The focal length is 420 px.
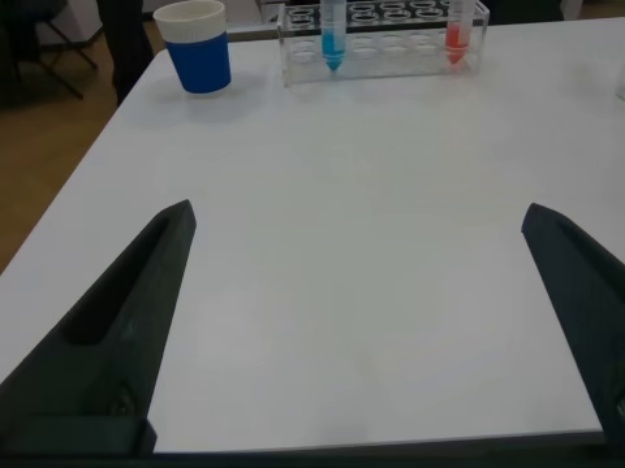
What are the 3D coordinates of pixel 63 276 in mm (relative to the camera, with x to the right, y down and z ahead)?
(-181, 31, 310)

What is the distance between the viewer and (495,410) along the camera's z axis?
0.215 metres

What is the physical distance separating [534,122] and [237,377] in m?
0.375

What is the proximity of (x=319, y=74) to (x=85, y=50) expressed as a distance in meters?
2.907

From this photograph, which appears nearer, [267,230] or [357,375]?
[357,375]

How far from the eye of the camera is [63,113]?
2.135 m

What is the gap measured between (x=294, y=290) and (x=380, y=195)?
0.391 ft

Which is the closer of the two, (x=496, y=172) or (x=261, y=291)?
(x=261, y=291)

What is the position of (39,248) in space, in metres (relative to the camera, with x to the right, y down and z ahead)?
(-0.214, 0.012, 0.335)

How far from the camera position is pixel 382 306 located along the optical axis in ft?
0.884

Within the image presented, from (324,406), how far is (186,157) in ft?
0.927

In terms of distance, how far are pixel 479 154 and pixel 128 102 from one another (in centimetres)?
40.6

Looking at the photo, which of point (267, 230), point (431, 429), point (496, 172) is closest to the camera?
point (431, 429)

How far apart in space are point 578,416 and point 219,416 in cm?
18.7

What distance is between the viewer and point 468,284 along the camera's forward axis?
277 millimetres

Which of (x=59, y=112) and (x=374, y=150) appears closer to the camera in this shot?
(x=374, y=150)

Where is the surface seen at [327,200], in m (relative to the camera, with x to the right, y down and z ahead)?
(0.013, -0.028, 0.351)

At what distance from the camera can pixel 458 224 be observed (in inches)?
12.56

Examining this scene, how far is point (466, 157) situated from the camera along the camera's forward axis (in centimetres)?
38.0

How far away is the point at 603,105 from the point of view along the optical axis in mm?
430

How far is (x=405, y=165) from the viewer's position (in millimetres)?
378

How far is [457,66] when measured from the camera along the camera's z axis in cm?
50.6

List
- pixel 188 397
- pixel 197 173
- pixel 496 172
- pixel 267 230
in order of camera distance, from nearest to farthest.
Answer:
pixel 188 397 < pixel 267 230 < pixel 496 172 < pixel 197 173
